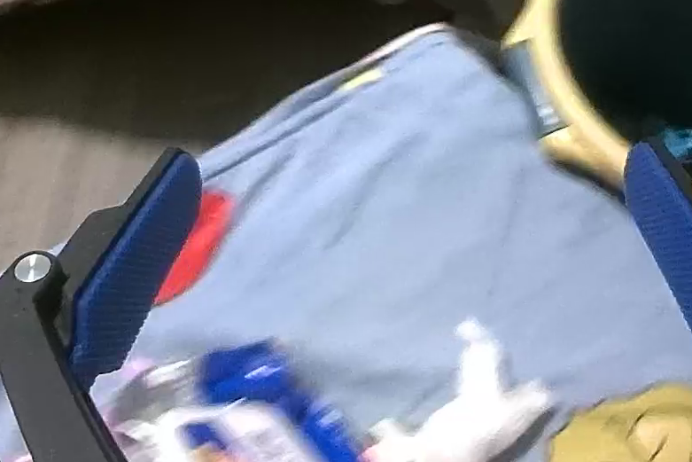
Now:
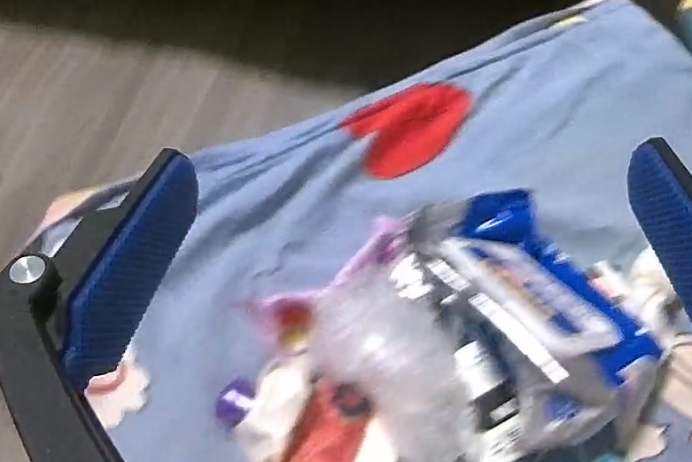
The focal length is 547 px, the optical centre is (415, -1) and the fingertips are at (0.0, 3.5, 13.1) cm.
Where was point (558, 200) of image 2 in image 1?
[338, 334]
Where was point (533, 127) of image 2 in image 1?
[306, 236]
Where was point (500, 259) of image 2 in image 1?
[226, 440]
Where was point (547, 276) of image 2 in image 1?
[295, 455]
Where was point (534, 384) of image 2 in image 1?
out of view
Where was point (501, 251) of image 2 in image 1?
[240, 422]
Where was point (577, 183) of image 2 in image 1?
[362, 309]
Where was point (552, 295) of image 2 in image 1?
out of view
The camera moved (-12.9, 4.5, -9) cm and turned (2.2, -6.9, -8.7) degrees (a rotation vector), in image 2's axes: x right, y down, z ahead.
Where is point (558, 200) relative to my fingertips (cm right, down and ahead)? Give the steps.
Same point in image 1: (338, 334)
Lens distortion: too large to triangulate
Estimated depth ≈ 32.5 cm
Right of the camera ≈ 9.2 cm
Down from the camera ≈ 12.9 cm
Offset = (right, down, depth) - fingertips = (9.2, 12.9, 32.5) - (0.0, 3.5, 13.1) = (9.2, 9.4, 19.4) cm
Is that point where the fingertips would close? no
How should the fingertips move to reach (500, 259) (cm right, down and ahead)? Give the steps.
Same point in image 1: (226, 440)
Lens distortion: too large to triangulate
Estimated depth ≈ 25.7 cm
Right of the camera ≈ 4.4 cm
Down from the camera ≈ 13.4 cm
Offset = (right, down, depth) - fingertips = (4.4, 13.4, 25.7) - (0.0, 3.5, 13.1) = (4.4, 9.9, 12.6) cm
Is that point where the fingertips would close? no
